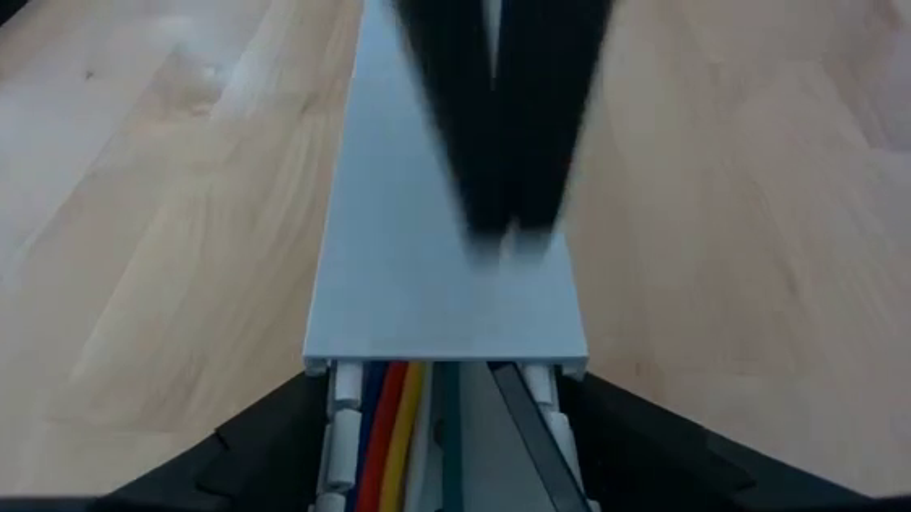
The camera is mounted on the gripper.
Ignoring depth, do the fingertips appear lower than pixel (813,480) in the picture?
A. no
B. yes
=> A.
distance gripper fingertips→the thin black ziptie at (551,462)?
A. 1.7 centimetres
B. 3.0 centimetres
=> B.
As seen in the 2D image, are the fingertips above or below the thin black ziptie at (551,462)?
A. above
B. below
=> A.
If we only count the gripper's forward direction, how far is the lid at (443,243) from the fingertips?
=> 0.9 centimetres.
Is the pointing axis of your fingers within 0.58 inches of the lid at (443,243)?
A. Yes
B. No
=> B.
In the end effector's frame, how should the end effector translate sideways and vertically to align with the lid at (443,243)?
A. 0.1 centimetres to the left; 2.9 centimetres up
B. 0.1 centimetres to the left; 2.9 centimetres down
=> A.
